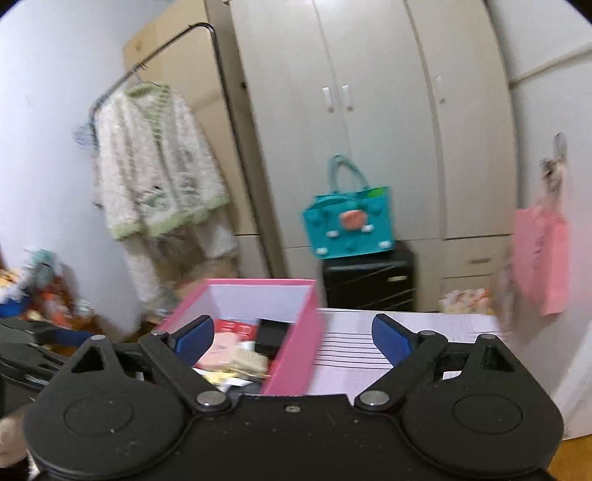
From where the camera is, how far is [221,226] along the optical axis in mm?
1373

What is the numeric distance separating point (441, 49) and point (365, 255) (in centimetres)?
87.6

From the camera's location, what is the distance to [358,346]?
16.78 inches

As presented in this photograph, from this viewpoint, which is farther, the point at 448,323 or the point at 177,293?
the point at 177,293

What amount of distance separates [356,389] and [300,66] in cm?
107.7

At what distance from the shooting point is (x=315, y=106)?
95.6 cm

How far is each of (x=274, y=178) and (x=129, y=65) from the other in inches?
52.36

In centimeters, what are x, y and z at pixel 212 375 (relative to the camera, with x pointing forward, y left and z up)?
(37.3, 11.8, -17.7)

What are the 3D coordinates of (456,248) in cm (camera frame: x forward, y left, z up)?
(103.3, -70.2, 3.6)

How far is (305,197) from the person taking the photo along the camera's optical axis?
1.132m

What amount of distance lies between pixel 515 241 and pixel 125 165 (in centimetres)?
147.4

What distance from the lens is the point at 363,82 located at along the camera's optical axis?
861 millimetres

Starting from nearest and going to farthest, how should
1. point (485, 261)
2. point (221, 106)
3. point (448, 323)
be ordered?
point (448, 323)
point (485, 261)
point (221, 106)

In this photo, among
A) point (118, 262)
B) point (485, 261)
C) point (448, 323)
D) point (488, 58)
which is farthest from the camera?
point (118, 262)

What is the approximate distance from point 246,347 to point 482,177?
1.050 m

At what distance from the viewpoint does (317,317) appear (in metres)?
0.428

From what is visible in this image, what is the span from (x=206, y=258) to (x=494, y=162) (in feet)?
4.723

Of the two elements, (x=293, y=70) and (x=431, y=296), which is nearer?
(x=293, y=70)

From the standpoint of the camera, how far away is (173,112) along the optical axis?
3.392 feet

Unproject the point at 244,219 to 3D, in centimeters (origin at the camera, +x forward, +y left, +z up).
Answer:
(139.4, 24.5, 19.2)

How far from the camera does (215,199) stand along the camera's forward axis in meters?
1.208

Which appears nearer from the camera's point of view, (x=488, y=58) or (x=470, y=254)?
(x=488, y=58)

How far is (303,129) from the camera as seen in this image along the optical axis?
1.008 m
